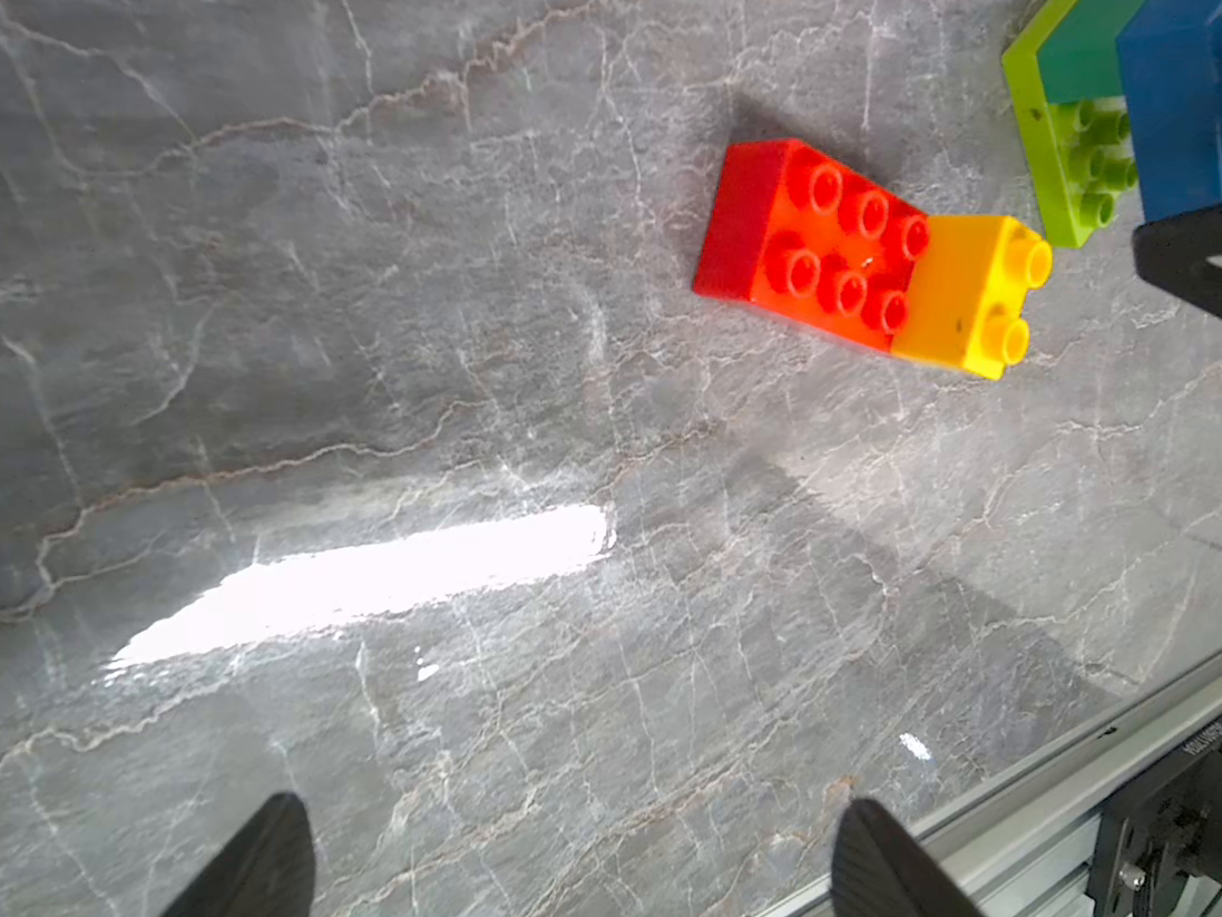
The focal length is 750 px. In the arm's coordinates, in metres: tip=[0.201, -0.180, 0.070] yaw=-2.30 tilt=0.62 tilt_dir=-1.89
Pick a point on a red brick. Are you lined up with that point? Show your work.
Red brick: at (805, 242)
Spot straight below the gripper: (391, 632)
Offset right in the image ≈ 0.087 m
Offset up in the image ≈ 0.068 m
Image right, in the arm's axes = (cos(yaw), sin(yaw)) = (cos(-2.30), sin(-2.30)) = (-0.666, -0.746)
Image up, in the arm's axes = (-sin(yaw), cos(yaw)) = (0.746, -0.666)
Move = offset right × image right + offset up × image up = 0.087 × (-0.666, -0.746) + 0.068 × (0.746, -0.666) = (-0.007, -0.110) m
New position = tip + move = (0.201, -0.180) + (-0.007, -0.110) = (0.194, -0.290) m
Distance to move = √((-0.007)² + (-0.110)²) = 0.110 m
Lined up (within 0.02 m)? 0.110 ≥ 0.02, so no
